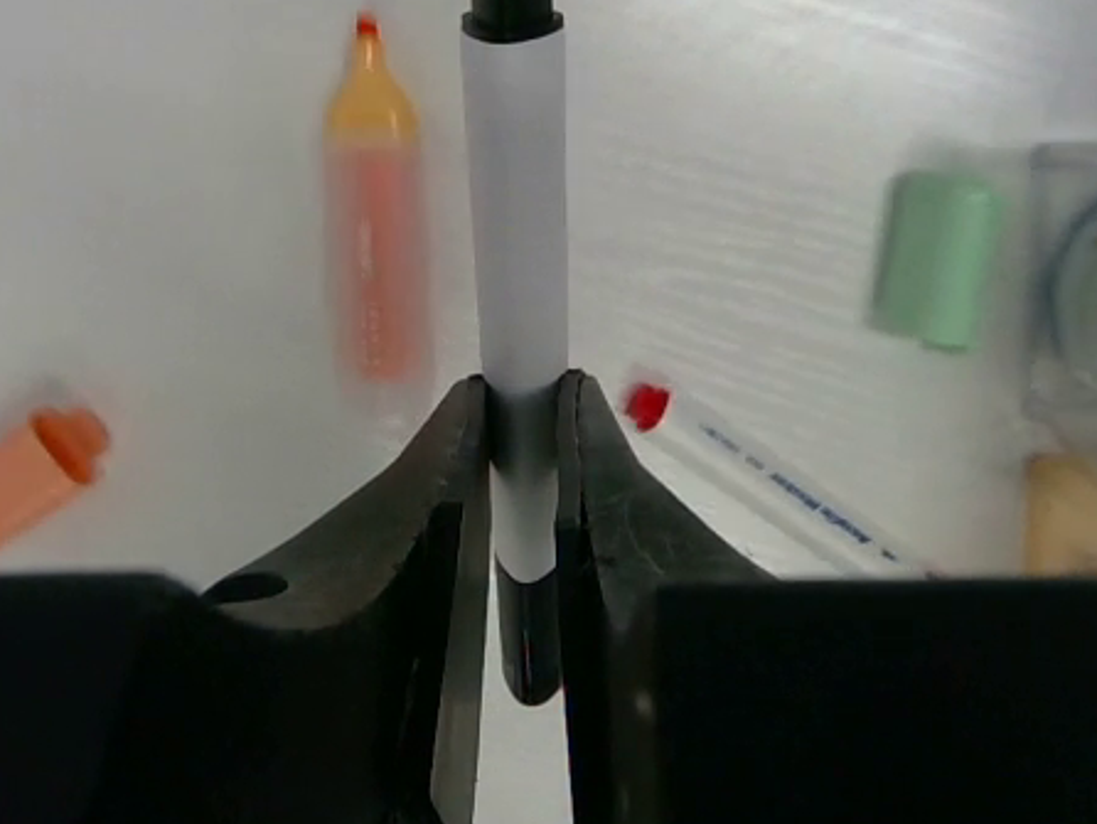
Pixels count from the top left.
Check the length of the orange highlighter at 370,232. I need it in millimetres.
86 millimetres.
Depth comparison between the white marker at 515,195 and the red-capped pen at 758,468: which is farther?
The red-capped pen.
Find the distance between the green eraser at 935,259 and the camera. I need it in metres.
0.224 metres.
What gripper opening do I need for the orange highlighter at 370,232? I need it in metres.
0.023 metres.
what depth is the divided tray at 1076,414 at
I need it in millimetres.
240 millimetres.
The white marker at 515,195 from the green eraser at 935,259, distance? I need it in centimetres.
13.3 centimetres.
